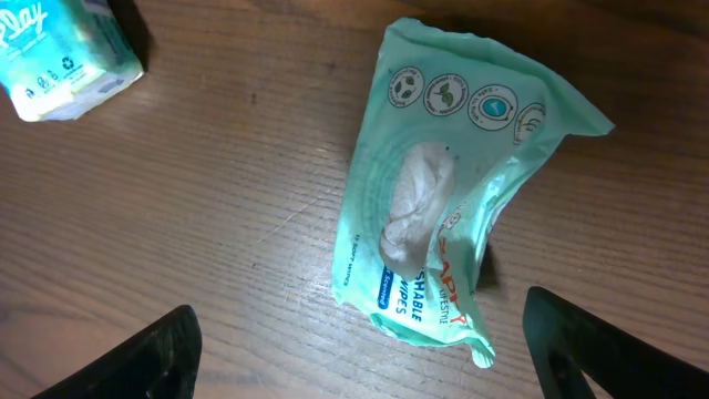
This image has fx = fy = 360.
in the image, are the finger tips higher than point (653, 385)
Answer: Yes
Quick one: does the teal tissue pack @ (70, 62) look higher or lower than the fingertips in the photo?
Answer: Higher
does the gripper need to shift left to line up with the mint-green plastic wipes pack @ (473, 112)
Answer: No
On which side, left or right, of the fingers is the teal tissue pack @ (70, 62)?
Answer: Left
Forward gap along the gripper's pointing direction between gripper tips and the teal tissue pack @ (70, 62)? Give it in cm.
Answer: 8 cm
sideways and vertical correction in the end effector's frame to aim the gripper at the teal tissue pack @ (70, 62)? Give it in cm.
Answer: Left: 11 cm; up: 6 cm
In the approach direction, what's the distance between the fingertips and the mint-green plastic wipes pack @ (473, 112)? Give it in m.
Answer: 0.04 m
